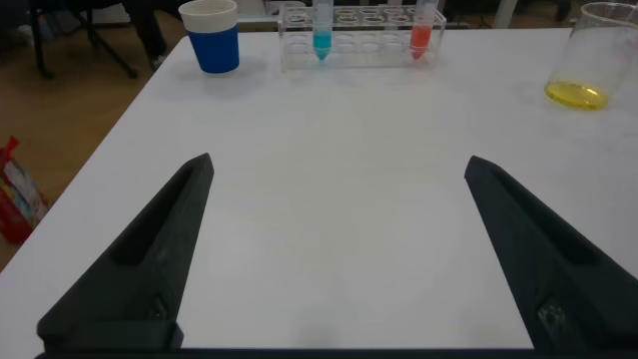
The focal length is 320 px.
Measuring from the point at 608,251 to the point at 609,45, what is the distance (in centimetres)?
24.0

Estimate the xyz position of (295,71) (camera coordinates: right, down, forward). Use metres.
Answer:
(-0.036, -0.165, 0.495)

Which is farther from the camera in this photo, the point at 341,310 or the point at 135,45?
the point at 135,45

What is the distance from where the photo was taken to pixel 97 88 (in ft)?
6.427

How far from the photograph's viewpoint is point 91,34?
1.924 meters

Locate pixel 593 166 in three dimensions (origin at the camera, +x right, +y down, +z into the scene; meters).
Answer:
(0.289, -0.013, 0.342)

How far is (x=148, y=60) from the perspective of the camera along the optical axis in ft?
6.976

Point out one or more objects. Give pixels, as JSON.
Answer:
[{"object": "beaker", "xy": [598, 54]}]

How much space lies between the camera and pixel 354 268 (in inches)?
10.06

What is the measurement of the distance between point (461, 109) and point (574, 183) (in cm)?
15.1

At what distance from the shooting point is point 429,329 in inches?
8.76

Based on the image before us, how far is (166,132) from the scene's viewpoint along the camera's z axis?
386mm

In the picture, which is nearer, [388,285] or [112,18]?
[388,285]

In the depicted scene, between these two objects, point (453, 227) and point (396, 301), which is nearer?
point (396, 301)

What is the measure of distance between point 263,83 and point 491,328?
398 millimetres

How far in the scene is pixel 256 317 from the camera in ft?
0.747

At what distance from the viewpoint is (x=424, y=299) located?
23.7cm

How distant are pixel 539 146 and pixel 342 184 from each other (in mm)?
234
